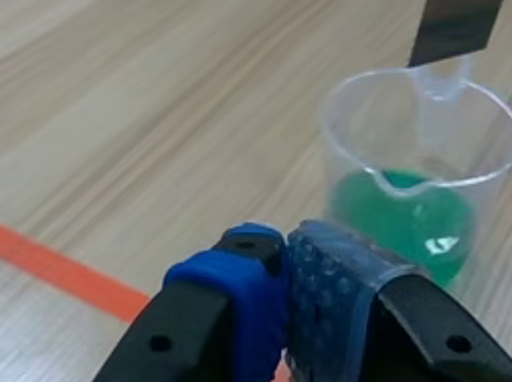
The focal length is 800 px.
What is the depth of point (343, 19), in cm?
62.6
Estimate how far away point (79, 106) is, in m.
0.528
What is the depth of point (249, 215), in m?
0.455
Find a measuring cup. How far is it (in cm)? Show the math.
Position in the image: (425, 150)
Endpoints: (324, 112), (492, 201)
Size in the image = sqrt((492 - 324)^2 + (201 - 112)^2) = 190 px
Actual size: about 9.3 cm
Depth = focal length * actual size / size in the image = 800 * 9.3 / 190 = 39.2 cm
